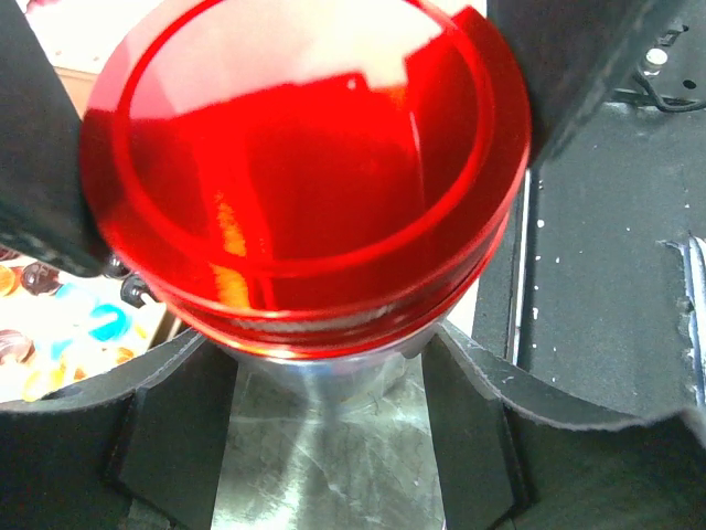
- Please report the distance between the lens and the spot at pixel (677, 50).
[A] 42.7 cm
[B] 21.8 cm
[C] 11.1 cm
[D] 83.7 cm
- [B] 21.8 cm
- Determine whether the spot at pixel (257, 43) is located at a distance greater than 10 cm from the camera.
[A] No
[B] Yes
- [A] No
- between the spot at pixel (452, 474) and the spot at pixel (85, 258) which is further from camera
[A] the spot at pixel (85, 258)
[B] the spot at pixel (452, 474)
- [B] the spot at pixel (452, 474)
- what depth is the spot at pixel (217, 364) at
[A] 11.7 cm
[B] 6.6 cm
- [A] 11.7 cm
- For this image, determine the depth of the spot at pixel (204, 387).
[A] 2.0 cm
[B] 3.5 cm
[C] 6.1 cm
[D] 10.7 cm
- [D] 10.7 cm
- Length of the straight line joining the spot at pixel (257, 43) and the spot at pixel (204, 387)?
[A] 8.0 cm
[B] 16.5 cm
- [A] 8.0 cm
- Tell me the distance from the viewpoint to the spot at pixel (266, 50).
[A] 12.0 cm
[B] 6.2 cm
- [B] 6.2 cm
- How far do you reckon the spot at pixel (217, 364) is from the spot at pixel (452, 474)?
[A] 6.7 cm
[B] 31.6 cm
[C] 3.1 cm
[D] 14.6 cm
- [A] 6.7 cm
